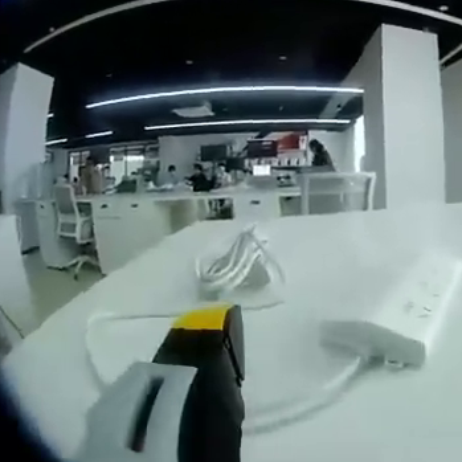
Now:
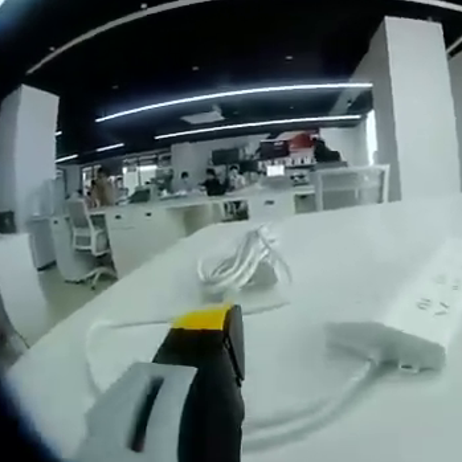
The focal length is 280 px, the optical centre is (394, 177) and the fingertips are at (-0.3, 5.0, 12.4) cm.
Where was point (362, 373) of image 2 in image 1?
[352, 368]
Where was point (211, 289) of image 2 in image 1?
[206, 287]
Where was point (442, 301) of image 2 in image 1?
[425, 305]
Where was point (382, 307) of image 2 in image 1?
[370, 308]
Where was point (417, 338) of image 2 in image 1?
[403, 337]
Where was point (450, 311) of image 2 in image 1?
[432, 314]
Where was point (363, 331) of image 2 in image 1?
[354, 329]
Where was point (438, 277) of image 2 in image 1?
[421, 283]
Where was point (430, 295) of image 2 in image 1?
[415, 299]
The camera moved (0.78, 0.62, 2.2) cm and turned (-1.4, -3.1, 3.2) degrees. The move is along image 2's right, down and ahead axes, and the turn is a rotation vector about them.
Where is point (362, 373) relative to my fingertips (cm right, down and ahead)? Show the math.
In image 1: (352, 368)
Lens distortion: significant, but it mostly cancels in the depth
Without the rotation = (352, 368) rotated by (1.4, 3.1, -3.2) degrees = (378, 359)
Shift in x = 378 - 362 = 16 px
Pixels from centre = 378 - 394 = -16 px
Depth = (focal length × move right - pixels from centre × move ahead) / shift = (280 × 0.78 - (-16) × 2.2) / 16 = (218.4 - (-35.2)) / 16 = 253.6 / 16 = 15.8 cm
Right of the camera ≈ -2.2 cm
Down from the camera ≈ 13.5 cm
Offset = (right, down, depth) - fingertips = (-2.2, 13.5, 15.8) - (-0.3, 5.0, 12.4) = (-1.9, 8.5, 3.4) cm
Between the fingers? no
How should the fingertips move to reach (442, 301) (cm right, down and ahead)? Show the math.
In image 1: (425, 305)
Lens distortion: too large to triangulate
Depth by eye ≈ 20.0 cm
Right of the camera ≈ 3.8 cm
Down from the camera ≈ 9.5 cm
Offset = (right, down, depth) - fingertips = (3.8, 9.5, 20.0) - (-0.3, 5.0, 12.4) = (4.1, 4.5, 7.6) cm
Between the fingers? no
